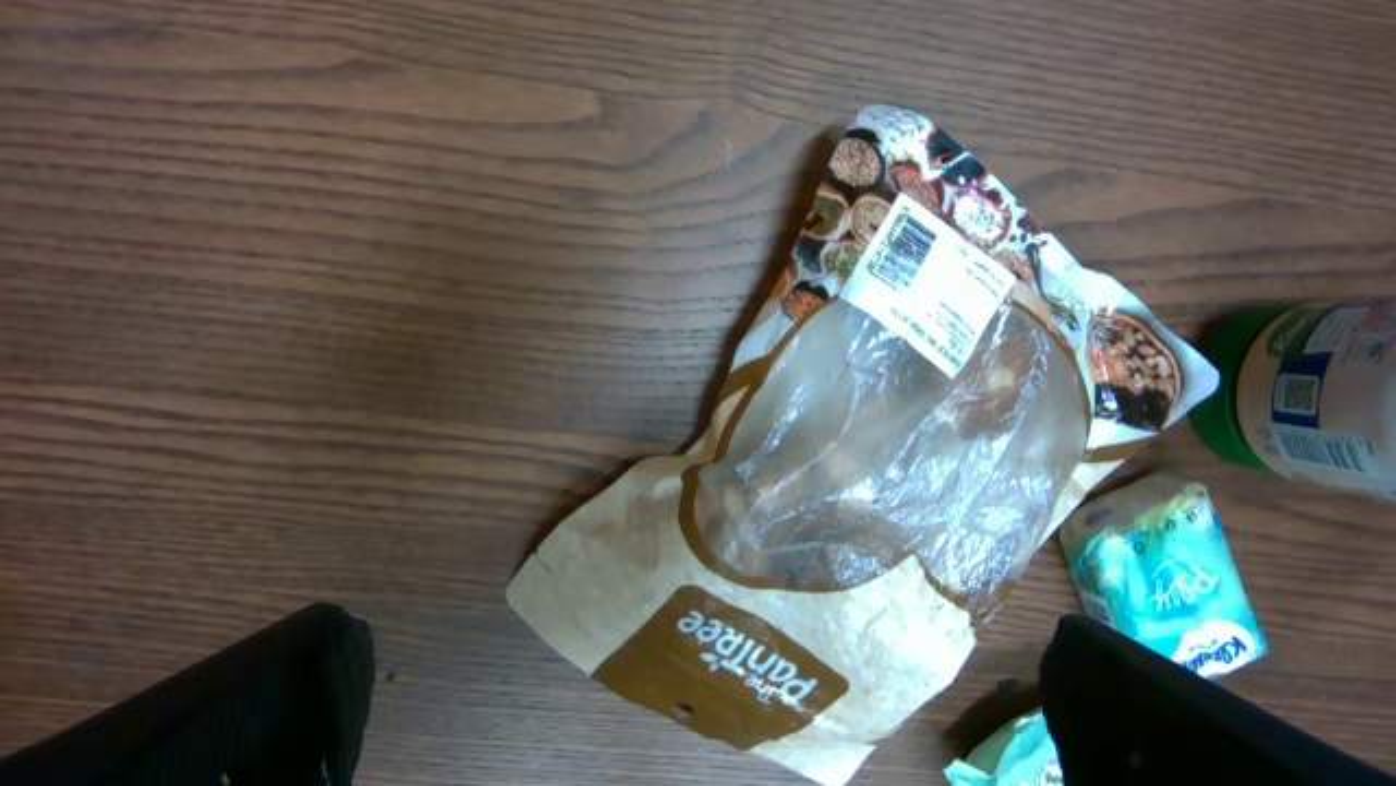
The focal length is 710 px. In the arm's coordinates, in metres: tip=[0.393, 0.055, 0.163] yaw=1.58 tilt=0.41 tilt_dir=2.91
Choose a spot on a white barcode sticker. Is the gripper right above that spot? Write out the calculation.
White barcode sticker: pixel (928, 284)
Where the gripper would land: (653, 469)
Gap right in the image: about 0.085 m
Gap up in the image: about 0.061 m
Image right, in the arm's axes = (cos(yaw), sin(yaw)) = (cos(1.58), sin(1.58)) = (-0.009, 1.000)
Image up, in the arm's axes = (-sin(yaw), cos(yaw)) = (-1.000, -0.009)
Move = gap right * image right + gap up * image up = 0.085 * (-0.009, 1.000) + 0.061 * (-1.000, -0.009) = (-0.062, 0.084) m
New position = tip + move = (0.393, 0.055) + (-0.062, 0.084) = (0.331, 0.139) m
Distance to move = sqrt((-0.062)^2 + 0.084^2) = 0.104 m
Lined up (within 0.02 m)? 0.104 >= 0.02, so no
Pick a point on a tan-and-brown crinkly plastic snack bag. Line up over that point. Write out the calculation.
Tan-and-brown crinkly plastic snack bag: pixel (768, 586)
Where the gripper would land: (653, 469)
Gap right in the image: about 0.036 m
Gap up in the image: about -0.033 m
Image right, in the arm's axes = (cos(yaw), sin(yaw)) = (cos(1.58), sin(1.58)) = (-0.009, 1.000)
Image up, in the arm's axes = (-sin(yaw), cos(yaw)) = (-1.000, -0.009)
Move = gap right * image right + gap up * image up = 0.036 * (-0.009, 1.000) + (-0.033) * (-1.000, -0.009) = (0.033, 0.036) m
New position = tip + move = (0.393, 0.055) + (0.033, 0.036) = (0.426, 0.091) m
Distance to move = sqrt(0.033^2 + 0.036^2) = 0.049 m
Lined up before the move (within 0.02 m)? 0.049 >= 0.02, so no
